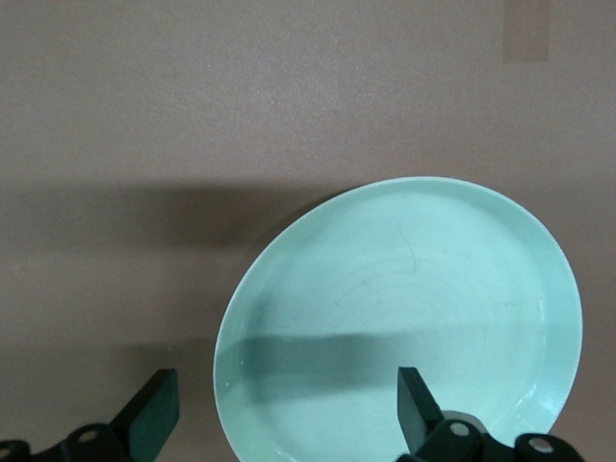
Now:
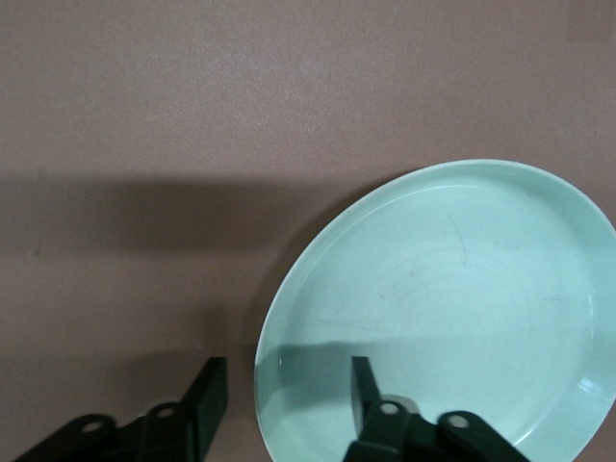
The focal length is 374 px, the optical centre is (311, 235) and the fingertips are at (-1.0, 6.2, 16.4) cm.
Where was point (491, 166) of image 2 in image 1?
[433, 183]
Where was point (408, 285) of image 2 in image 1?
[361, 292]
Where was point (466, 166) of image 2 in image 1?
[409, 182]
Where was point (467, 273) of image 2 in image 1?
[418, 281]
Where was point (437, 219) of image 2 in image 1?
[386, 231]
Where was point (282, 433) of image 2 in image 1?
[242, 424]
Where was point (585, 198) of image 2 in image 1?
[526, 212]
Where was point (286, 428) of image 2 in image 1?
[246, 420]
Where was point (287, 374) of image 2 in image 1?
[247, 372]
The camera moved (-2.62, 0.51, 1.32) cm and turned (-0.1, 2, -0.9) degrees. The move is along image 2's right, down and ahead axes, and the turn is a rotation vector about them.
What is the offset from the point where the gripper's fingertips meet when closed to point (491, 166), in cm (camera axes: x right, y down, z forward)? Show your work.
Same point in image 1: (433, 183)
Lens distortion: small
Corrected for the turn = (433, 183) rotated by (0.1, -2, 0.9) degrees = (420, 185)
Disparity in x = 420 − 491 = -71 px
Pixels from centre = 420 − 311 = 109 px
Depth = (focal length × move right − pixels from centre × move ahead) ÷ disparity = (374 × (-2.62) − 109 × 1.32) ÷ (-71) = (-979.88 − 143.88) ÷ (-71) = -1123.76 ÷ (-71) = 15.8 cm
Right of the camera = (x − centre x) × depth ÷ focal length = (491 − 311) × 15.8 ÷ 374 = 7.6 cm
Down from the camera = (y − centre y) × depth ÷ focal length = (166 − 235) × 15.8 ÷ 374 = -2.9 cm
Offset = (right, down, depth) − fingertips = (7.6, -2.9, 15.8) − (-1.0, 6.2, 16.4) = (8.6, -9.1, -0.6) cm
If I closed now, would that point be between the fingertips? no
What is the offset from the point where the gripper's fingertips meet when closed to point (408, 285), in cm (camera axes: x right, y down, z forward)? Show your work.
Same point in image 1: (361, 292)
Lens distortion: small
Corrected for the turn = (361, 292) rotated by (0.1, -2, 0.9) degrees = (347, 292)
Disparity in x = 347 − 408 = -61 px
Pixels from centre = 347 − 311 = 36 px
Depth = (focal length × move right − pixels from centre × move ahead) ÷ disparity = (374 × (-2.62) − 36 × 1.32) ÷ (-61) = (-979.88 − 47.52) ÷ (-61) = -1027.4 ÷ (-61) = 16.8 cm
Right of the camera = (x − centre x) × depth ÷ focal length = (408 − 311) × 16.8 ÷ 374 = 4.4 cm
Down from the camera = (y − centre y) × depth ÷ focal length = (285 − 235) × 16.8 ÷ 374 = 2.2 cm
Offset = (right, down, depth) − fingertips = (4.4, 2.2, 16.8) − (-1.0, 6.2, 16.4) = (5.4, -4.0, 0.4) cm
If I closed now, would that point be between the fingertips? no
